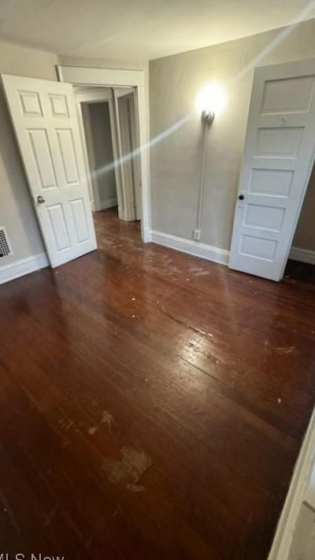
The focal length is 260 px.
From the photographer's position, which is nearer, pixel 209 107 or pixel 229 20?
pixel 229 20

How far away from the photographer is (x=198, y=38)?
7.94 feet

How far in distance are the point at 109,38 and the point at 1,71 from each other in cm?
109

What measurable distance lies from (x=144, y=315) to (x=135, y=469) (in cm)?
130

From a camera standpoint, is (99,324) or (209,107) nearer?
(99,324)

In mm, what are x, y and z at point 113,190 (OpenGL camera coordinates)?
(-1043, 2081, -6052)

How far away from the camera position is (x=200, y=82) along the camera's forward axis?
282 centimetres

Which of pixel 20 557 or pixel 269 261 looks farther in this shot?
pixel 269 261

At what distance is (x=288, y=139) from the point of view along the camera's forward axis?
2372 millimetres

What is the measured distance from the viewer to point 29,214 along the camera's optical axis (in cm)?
312

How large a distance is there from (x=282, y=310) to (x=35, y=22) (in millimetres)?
3149

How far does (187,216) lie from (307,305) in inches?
72.2

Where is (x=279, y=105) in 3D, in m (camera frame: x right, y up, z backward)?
(1.09, 1.57, -2.31)

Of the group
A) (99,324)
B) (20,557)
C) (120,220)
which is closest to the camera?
(20,557)

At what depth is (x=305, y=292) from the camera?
2.76 meters

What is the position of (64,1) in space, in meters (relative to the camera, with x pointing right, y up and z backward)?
(-0.59, 1.77, -1.62)

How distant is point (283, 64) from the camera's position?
7.08ft

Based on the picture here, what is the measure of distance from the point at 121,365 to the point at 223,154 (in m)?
2.50

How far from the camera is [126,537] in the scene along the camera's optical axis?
116 centimetres

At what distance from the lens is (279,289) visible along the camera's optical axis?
284 centimetres

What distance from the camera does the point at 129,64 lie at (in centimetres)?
305

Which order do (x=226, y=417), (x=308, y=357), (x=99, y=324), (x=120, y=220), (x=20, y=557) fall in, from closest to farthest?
1. (x=20, y=557)
2. (x=226, y=417)
3. (x=308, y=357)
4. (x=99, y=324)
5. (x=120, y=220)

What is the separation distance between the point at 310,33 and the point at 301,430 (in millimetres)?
3006
